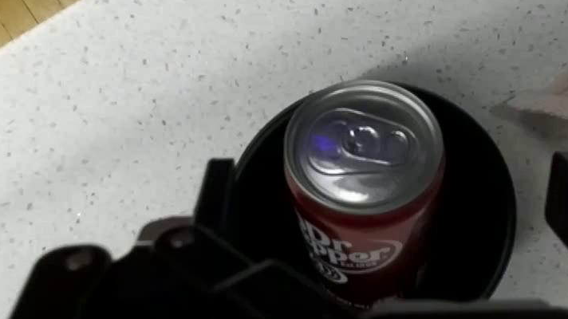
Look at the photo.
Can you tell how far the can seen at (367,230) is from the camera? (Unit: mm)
roughly 207 mm
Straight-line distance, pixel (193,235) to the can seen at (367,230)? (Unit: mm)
roughly 101 mm
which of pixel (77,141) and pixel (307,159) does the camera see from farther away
pixel (77,141)
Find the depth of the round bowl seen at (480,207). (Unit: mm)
roughly 255 mm
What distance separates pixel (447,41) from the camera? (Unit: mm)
roughly 287 mm
